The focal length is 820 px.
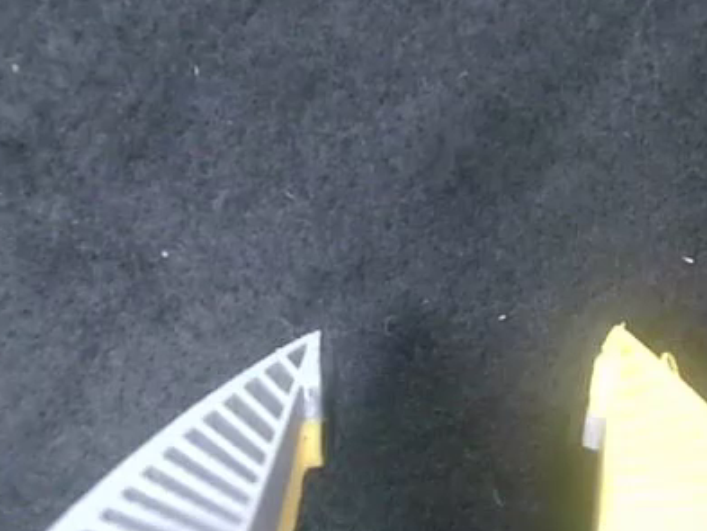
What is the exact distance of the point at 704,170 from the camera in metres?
0.138

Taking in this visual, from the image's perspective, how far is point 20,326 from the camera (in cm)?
14.4

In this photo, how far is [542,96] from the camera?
139mm

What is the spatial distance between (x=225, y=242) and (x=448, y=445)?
2.05 inches

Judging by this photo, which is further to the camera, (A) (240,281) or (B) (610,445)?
(A) (240,281)

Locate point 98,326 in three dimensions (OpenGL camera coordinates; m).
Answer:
(-0.043, -0.010, -0.143)

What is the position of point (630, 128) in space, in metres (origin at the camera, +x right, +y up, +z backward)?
(0.048, 0.024, -0.139)

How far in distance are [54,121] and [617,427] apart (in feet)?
0.339

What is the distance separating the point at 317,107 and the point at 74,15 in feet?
0.143

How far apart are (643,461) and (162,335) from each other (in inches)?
3.24

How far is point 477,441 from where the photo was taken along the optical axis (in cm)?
14.1

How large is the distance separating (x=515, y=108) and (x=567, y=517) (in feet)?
0.233

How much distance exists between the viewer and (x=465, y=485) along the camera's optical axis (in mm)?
141

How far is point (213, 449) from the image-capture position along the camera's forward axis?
0.097m

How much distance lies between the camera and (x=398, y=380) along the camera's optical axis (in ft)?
0.465

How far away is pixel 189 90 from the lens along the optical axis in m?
0.142

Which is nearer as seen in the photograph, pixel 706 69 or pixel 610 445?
pixel 610 445

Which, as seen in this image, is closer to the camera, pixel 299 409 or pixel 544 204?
pixel 299 409

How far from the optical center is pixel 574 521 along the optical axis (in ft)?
0.461

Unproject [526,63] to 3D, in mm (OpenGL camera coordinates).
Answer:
(30, 35, -139)

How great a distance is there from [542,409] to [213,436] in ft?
0.211
